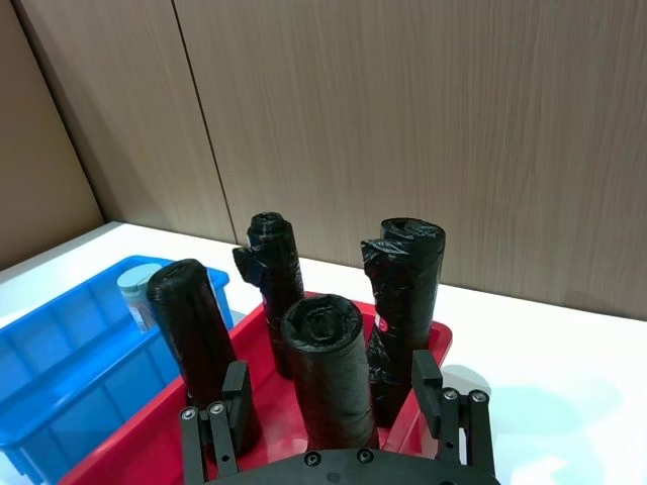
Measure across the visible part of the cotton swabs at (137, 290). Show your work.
Real span ≈ 6.4 cm
Edge pixels: (135, 321), (140, 264)
Span in pixels = √((140 − 135)² + (321 − 264)²) = 57 px
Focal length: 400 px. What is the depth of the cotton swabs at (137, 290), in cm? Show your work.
Depth = focal length × real span ÷ span in pixels = 400 × 6.4 ÷ 57 = 44.9 cm
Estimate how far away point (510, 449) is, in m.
0.297
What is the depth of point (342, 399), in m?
0.197
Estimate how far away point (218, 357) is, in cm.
27.8
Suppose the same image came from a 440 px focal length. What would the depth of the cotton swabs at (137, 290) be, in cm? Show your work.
Depth = focal length × real span ÷ span in pixels = 440 × 6.4 ÷ 57 = 49.4 cm
